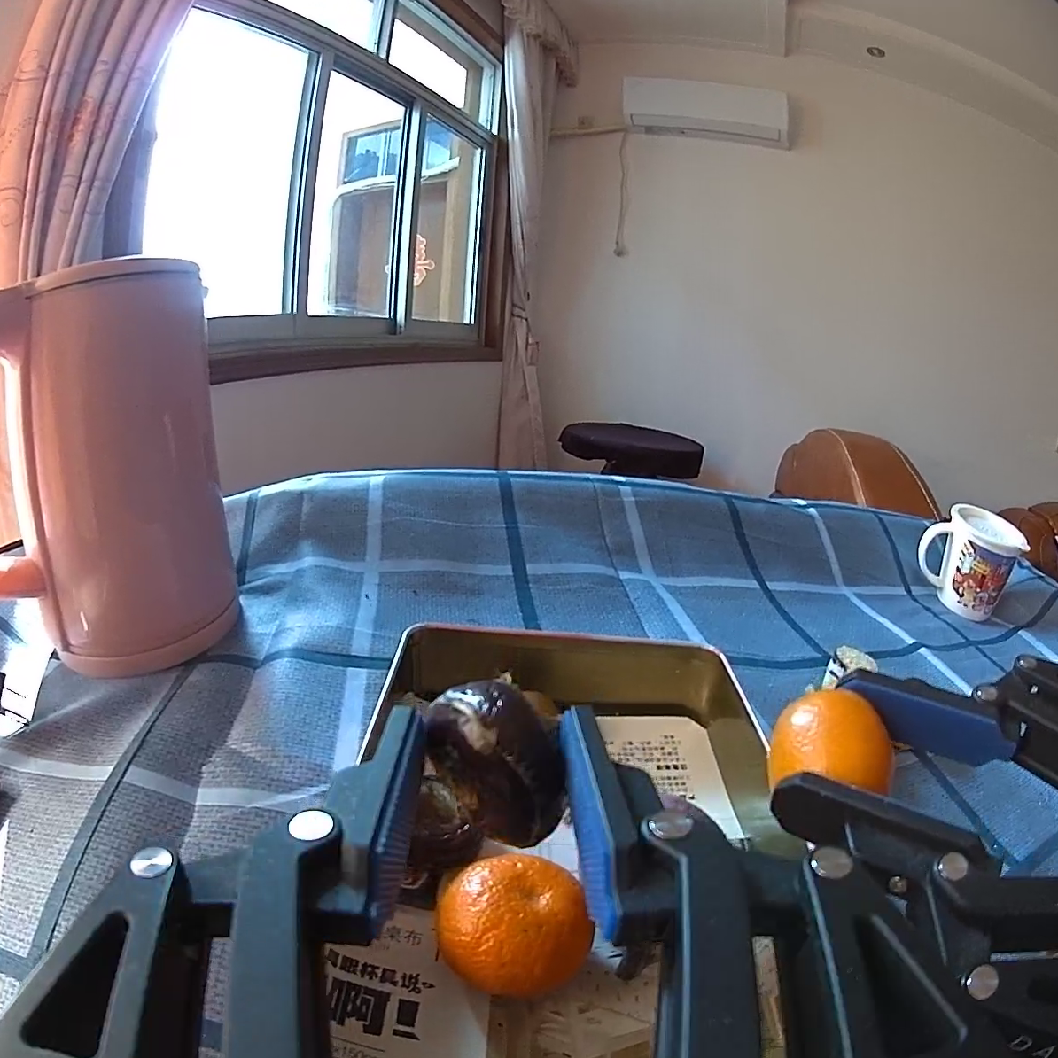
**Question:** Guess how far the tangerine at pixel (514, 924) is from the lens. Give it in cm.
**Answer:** 12 cm

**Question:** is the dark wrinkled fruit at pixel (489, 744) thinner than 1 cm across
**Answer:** no

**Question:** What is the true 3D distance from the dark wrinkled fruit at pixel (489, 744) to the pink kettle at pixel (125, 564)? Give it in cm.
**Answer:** 24 cm

